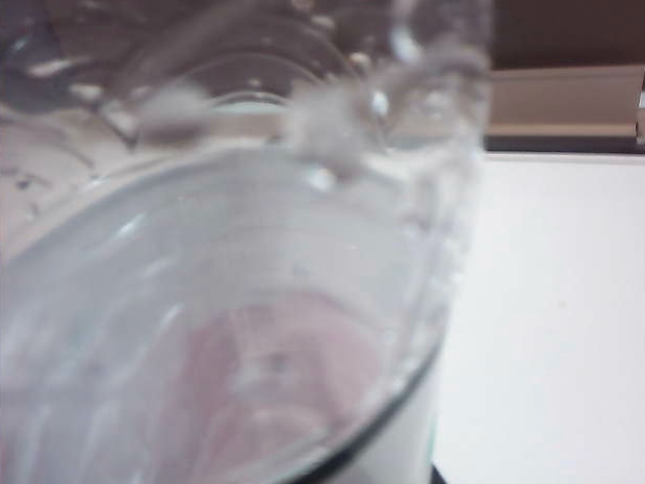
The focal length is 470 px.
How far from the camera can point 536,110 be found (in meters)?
0.48

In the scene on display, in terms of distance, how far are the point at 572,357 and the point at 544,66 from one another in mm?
365

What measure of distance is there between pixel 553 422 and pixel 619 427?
0.90 inches

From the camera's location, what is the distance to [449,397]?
7.82 inches

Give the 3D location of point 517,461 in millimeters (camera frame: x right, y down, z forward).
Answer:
(70, 79, 169)

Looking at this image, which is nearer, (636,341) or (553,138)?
(636,341)

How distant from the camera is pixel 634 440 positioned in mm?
170

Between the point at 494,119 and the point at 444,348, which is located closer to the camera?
the point at 444,348

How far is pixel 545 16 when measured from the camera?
17.55 inches

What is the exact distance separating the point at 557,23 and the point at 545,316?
1.123 ft

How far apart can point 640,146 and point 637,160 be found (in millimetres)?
36

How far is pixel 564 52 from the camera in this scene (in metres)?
0.46

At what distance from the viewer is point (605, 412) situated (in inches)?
7.16

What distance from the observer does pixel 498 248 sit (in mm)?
296

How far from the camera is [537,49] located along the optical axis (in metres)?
0.47

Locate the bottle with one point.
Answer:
(233, 305)

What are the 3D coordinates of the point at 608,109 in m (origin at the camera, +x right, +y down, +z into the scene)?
(0.276, -0.128, 0.454)

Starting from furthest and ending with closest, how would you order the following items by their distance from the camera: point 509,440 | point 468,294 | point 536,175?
point 536,175, point 468,294, point 509,440
